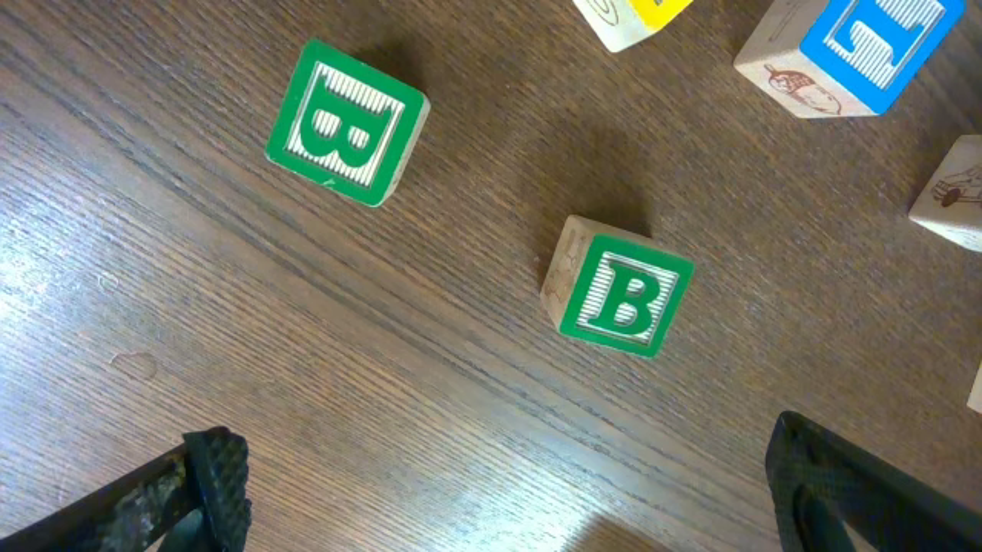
1. How far must I translate sideways so my jaws align with the block @ (353, 112)?
Estimate: 32 mm left.
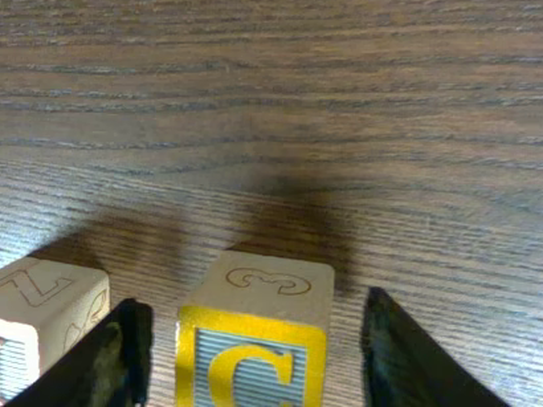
2. How far must I translate sideways so my jaws align with the block @ (9, 322)?
Estimate: 51 mm left.
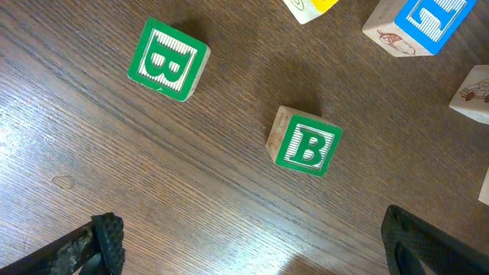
3. How far must I translate sideways so my jaws align with the block @ (172, 54)?
Estimate: 34 mm left.
